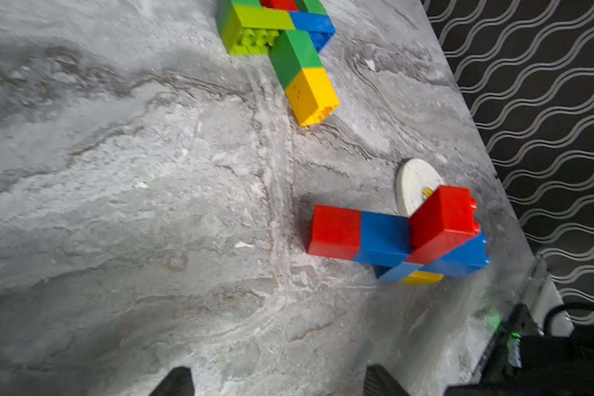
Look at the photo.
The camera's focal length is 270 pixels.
Question: Suppose the robot picks up the white disc, then the yellow brick @ (310, 91). Which way does its hand move between the picks, left or right?
Answer: Left.

Question: If the yellow brick @ (310, 91) were turned to face toward the white disc, which way would it face in the image, right or left?
Answer: Right.

Question: Suppose the photo is turned upside down. Does the yellow brick @ (310, 91) end up nearer the top than the white disc?
Answer: No.

Question: Which way does the multicoloured lego assembly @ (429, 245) travel if it's shoved outward, away from the photo's middle, left or right?
Answer: Right.

Question: If a tag for the gripper must sit beside it facing the multicoloured lego assembly, should it go on the gripper's right or left side?
Answer: Right.

